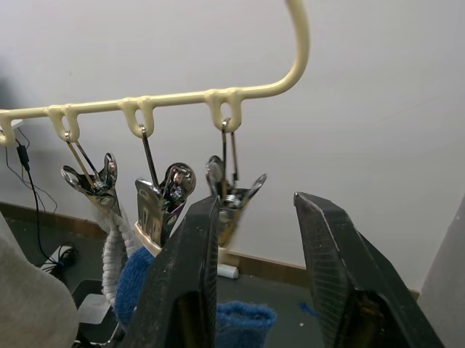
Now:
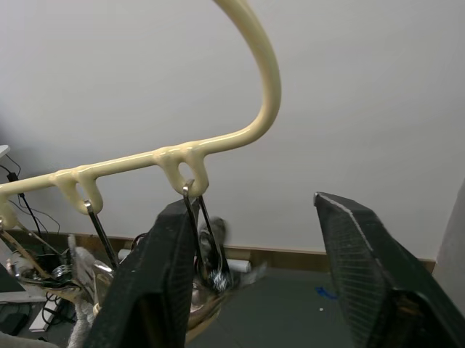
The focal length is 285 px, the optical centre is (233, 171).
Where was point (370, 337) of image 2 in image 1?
on the gripper
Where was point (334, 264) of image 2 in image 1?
on the gripper
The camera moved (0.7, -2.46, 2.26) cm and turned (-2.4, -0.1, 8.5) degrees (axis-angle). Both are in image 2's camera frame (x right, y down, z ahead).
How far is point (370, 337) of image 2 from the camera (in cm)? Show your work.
Match in image 1: it moves with the camera, so can't triangulate
Depth by eye ~ 6.7 cm
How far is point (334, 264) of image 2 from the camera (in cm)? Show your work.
Match in image 1: it moves with the camera, so can't triangulate
Depth by eye ~ 8.6 cm
